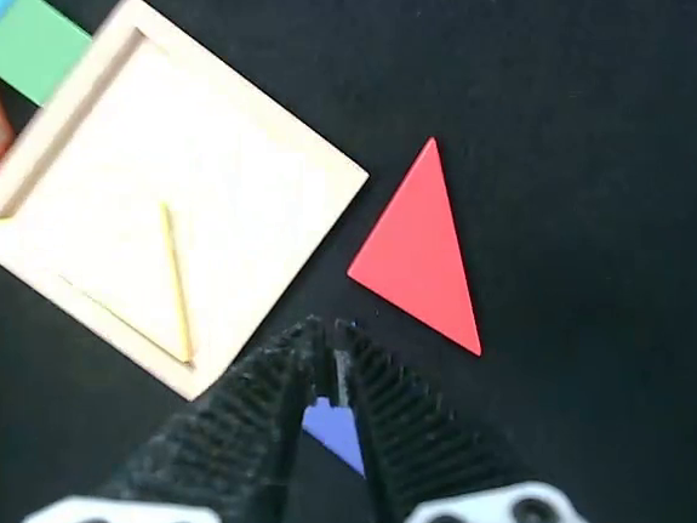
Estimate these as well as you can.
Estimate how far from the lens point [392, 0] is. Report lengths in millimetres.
241 millimetres.
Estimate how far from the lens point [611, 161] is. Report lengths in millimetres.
251 millimetres.
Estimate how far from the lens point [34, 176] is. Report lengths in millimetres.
236 millimetres.
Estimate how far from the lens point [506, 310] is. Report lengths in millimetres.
253 millimetres.
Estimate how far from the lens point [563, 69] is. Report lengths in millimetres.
247 millimetres.
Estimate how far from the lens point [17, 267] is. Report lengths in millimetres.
234 millimetres.
